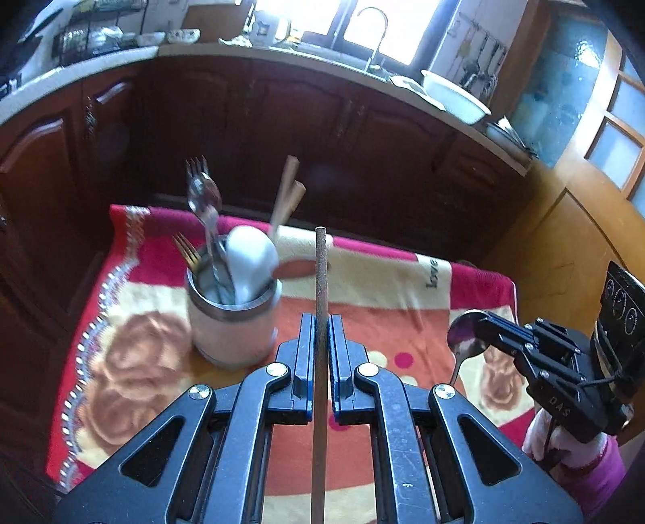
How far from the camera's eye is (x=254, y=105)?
2.491 ft

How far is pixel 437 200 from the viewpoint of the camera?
104.9 cm

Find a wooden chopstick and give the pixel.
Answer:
(321, 274)

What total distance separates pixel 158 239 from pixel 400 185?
38.10 inches

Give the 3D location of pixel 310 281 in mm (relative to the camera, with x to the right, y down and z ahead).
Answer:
(-13, 26, 360)

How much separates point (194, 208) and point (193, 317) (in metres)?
0.097

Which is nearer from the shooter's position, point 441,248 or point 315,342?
point 315,342

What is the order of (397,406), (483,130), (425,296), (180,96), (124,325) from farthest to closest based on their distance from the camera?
(483,130) > (180,96) > (425,296) > (124,325) > (397,406)

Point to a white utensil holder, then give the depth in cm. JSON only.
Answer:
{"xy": [231, 322], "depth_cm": 19.2}

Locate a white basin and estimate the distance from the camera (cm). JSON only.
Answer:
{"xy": [455, 96], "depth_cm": 73.8}

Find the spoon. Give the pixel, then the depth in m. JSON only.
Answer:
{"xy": [463, 338], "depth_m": 0.171}

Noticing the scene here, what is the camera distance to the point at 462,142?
2.663 feet

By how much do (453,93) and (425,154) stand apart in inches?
12.33

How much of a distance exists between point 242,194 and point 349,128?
1.809 feet

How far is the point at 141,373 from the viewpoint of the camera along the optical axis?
21.7 cm

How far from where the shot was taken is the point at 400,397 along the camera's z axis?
0.064 meters

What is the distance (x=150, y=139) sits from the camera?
0.788m

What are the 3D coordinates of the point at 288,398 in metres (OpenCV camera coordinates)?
(-0.010, 0.042, 0.071)

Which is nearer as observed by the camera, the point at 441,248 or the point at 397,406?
the point at 397,406

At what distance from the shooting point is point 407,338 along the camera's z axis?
1.202ft

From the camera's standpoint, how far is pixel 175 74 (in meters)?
0.607
